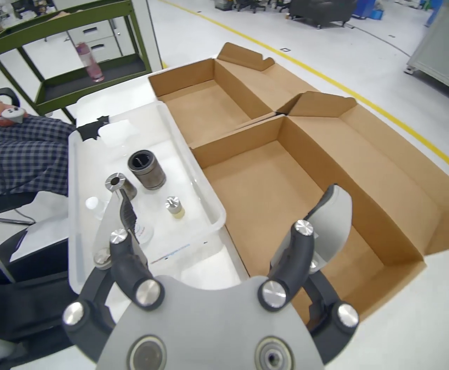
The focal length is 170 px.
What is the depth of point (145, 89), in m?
0.564
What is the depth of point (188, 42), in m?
2.407
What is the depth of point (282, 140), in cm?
39.0
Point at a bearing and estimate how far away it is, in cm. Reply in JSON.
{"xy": [146, 170], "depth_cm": 30.0}
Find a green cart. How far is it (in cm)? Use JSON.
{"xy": [70, 27], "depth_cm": 65.3}
